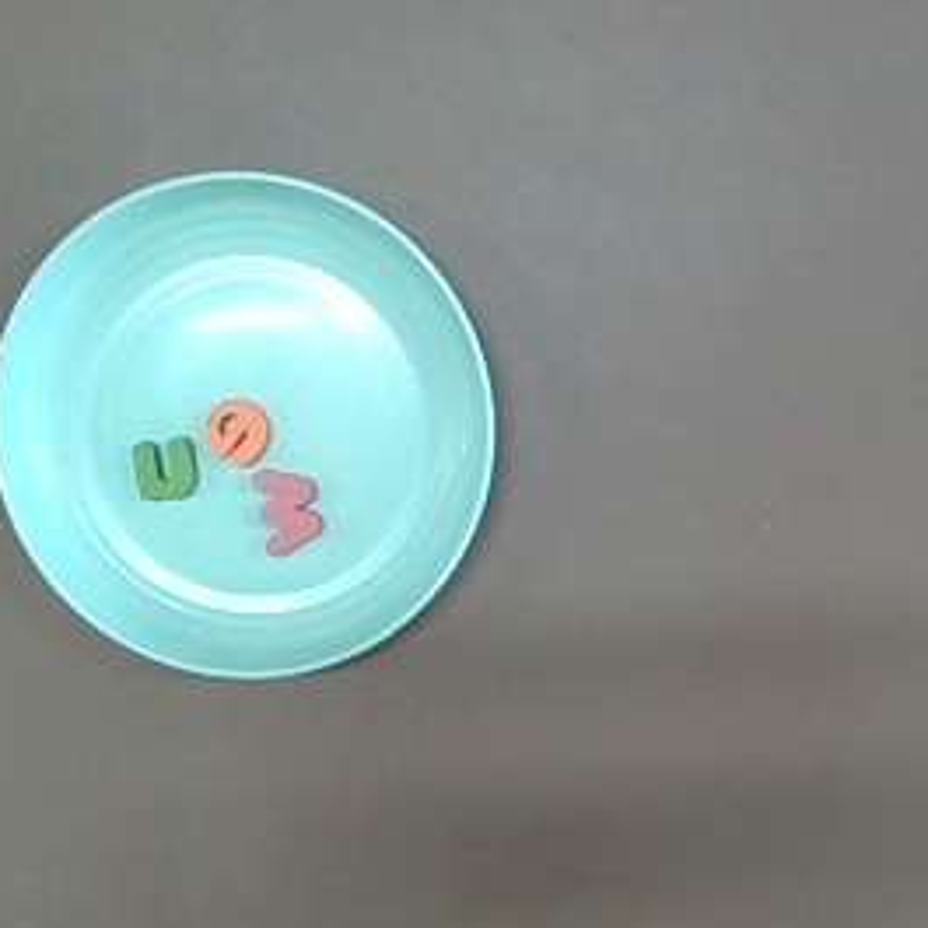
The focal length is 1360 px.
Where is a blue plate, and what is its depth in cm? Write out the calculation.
Position in the image: (232, 313)
Opposite edges: (241, 173), (241, 677)
Size in the image = 677 − 173 = 504 px
True size ≈ 19.9 cm
Distance from the camera = focal length × true size / size in the image = 1360 × 19.9 / 504 = 53.7 cm
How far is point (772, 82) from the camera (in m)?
0.536
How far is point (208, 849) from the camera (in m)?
0.579
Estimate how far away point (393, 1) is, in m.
0.533
